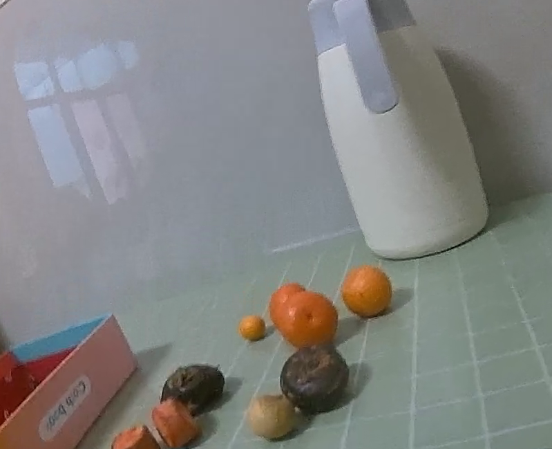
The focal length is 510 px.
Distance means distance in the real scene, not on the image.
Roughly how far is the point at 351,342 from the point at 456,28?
1.198 ft

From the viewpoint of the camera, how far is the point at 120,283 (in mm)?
723

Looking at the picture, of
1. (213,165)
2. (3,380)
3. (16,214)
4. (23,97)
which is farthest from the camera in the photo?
(16,214)

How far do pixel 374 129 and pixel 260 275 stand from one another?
239mm

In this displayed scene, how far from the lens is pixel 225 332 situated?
46.5 cm

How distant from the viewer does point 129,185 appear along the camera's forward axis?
26.59 inches

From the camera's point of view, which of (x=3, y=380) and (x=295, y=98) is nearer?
(x=3, y=380)

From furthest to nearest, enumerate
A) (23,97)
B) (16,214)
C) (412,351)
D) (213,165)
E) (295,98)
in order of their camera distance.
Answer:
1. (16,214)
2. (23,97)
3. (213,165)
4. (295,98)
5. (412,351)

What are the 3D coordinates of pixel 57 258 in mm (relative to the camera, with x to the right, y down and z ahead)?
(-339, 38, 748)

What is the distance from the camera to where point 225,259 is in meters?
0.66

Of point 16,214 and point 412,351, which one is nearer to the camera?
point 412,351

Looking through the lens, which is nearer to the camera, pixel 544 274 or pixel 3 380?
pixel 544 274

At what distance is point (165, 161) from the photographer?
0.65 meters

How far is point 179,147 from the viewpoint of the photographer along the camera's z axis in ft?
2.10

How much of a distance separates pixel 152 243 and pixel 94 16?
0.33m

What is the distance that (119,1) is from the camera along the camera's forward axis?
2.015ft

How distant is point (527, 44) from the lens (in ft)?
1.60

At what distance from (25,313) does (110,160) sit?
334 mm

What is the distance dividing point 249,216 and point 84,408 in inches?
12.65

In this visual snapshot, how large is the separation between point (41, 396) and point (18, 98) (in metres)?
0.53

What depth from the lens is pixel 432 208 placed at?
443 mm

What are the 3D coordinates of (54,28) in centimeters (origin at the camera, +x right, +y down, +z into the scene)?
(-32.0, -28.9, 65.2)

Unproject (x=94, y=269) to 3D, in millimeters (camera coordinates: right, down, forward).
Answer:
(-269, 56, 730)
